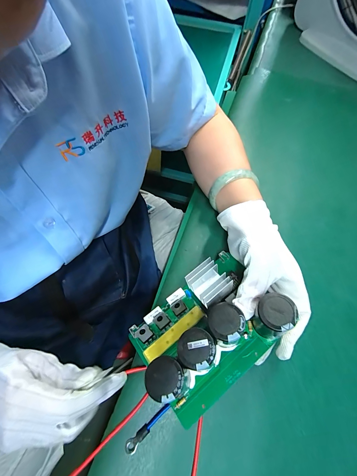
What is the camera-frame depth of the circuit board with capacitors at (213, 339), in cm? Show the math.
Opposite edges: (159, 403), (273, 292)
True size across the view: about 16.3 cm
Size in pixels = sqrt((273 - 159)^2 + (403 - 292)^2) = 159 px
Focal length: about 230 px
Depth = focal length * true size / size in pixels = 230 * 16.3 / 159 = 23.6 cm
